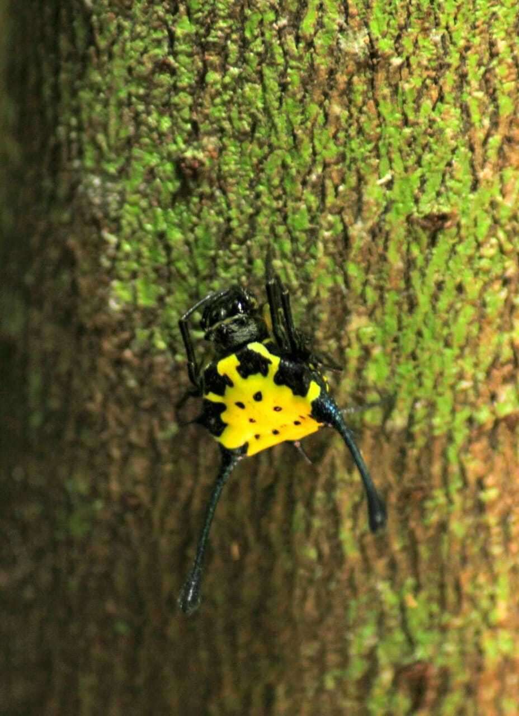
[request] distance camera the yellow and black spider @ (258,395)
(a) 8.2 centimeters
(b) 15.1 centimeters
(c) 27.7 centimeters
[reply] (a)
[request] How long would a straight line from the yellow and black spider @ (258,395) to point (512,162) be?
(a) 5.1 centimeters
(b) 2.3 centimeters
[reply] (b)
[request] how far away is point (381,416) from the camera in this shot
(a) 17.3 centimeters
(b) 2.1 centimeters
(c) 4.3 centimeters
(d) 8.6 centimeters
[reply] (d)
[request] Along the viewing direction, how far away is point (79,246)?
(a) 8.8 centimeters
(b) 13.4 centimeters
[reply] (a)
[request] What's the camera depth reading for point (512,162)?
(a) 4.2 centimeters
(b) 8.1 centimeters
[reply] (b)
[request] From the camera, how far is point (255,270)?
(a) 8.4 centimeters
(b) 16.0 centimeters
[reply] (a)
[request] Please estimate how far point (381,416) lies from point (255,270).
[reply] 1.4 centimeters.
